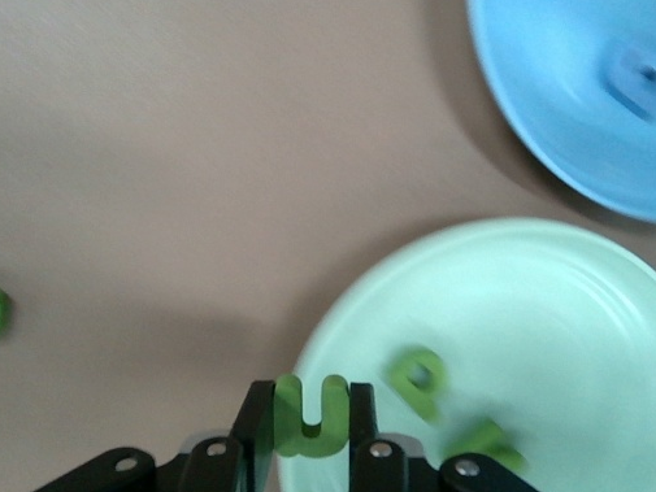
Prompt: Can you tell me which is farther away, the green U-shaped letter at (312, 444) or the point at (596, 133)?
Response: The point at (596, 133).

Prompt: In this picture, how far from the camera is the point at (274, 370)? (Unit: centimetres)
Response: 22.7 centimetres.

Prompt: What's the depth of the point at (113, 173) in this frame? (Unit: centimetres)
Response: 21.0 centimetres.

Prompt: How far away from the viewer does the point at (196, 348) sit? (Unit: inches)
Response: 8.8 inches.

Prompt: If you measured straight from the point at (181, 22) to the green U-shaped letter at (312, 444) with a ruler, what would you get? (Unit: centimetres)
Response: 16.9 centimetres.

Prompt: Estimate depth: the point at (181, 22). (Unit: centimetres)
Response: 20.5 centimetres.

